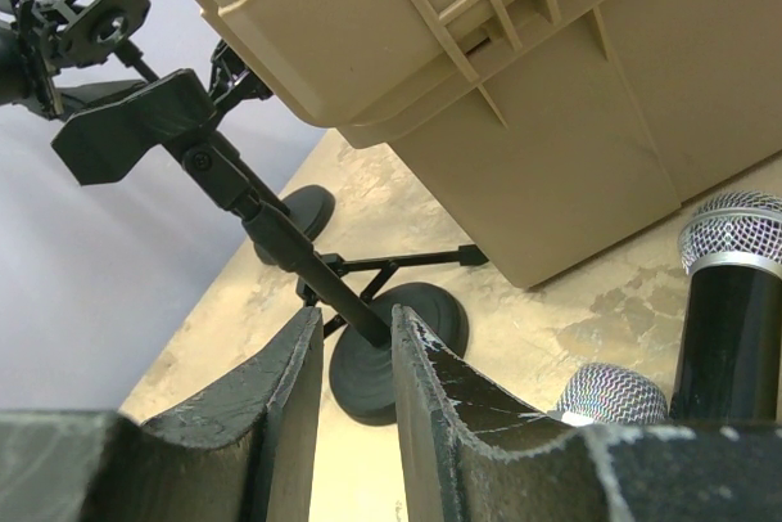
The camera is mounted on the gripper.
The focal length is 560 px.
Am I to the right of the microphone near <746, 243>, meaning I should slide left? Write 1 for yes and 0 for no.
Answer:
0
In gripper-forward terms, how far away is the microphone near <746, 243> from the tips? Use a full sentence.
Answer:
Ignoring sideways offset, the microphone near <746, 243> is ahead of the fingertips along the gripper's pointing direction by 3.2 in.
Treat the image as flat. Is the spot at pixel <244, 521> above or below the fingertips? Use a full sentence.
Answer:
The spot at pixel <244, 521> appears below the fingertips in the image.
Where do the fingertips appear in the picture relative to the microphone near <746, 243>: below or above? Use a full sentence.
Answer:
The fingertips appear below the microphone near <746, 243> in the picture.
